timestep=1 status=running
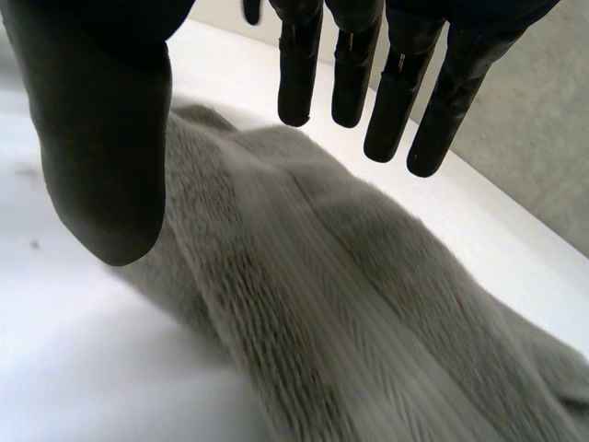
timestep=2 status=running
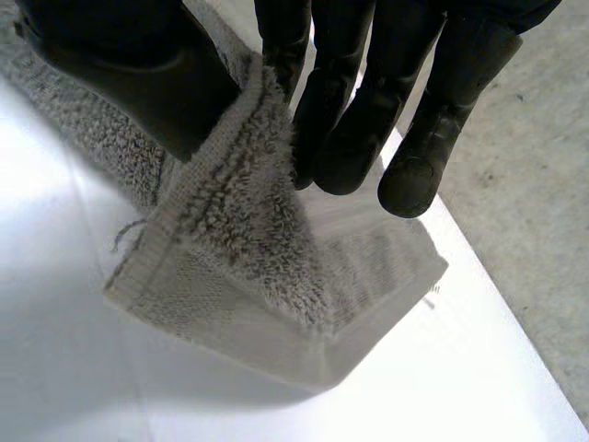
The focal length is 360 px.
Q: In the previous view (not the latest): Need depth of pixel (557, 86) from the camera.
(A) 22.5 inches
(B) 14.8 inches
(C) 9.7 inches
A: (A)
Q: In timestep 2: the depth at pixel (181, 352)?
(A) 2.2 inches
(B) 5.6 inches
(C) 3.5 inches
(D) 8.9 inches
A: (B)
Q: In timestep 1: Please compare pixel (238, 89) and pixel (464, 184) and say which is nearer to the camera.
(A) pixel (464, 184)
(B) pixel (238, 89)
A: (B)
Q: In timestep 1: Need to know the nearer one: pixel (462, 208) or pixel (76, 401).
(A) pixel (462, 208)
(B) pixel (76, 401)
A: (B)
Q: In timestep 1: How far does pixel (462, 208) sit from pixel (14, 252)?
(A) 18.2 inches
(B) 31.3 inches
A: (A)
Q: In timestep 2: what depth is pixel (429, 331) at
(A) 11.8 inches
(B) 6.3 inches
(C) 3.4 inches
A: (A)
